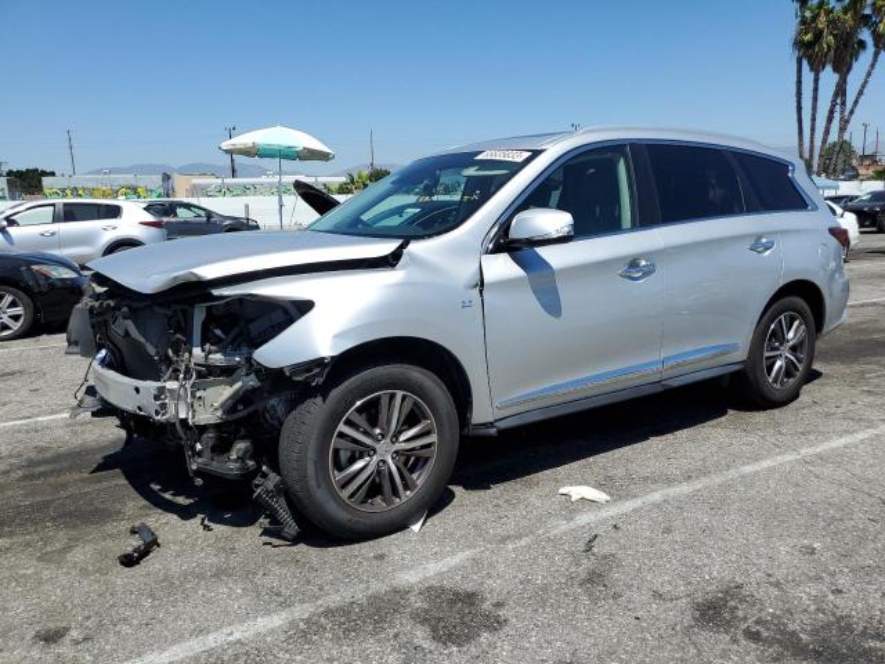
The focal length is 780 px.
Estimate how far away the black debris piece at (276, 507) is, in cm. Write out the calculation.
Endpoints: (262, 464), (291, 542)
Actual size ≈ 36.0 cm
Size in pixels = √((291 − 262)² + (542 − 464)²) = 83 px
Depth = focal length × actual size ÷ size in pixels = 780 × 36.0 ÷ 83 = 338.3 cm
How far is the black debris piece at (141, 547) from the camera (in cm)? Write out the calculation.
Endpoints: (118, 563), (155, 532)
Actual size ≈ 21.3 cm
Size in pixels = √((155 − 118)² + (563 − 532)²) = 48 px
Depth = focal length × actual size ÷ size in pixels = 780 × 21.3 ÷ 48 = 346.1 cm
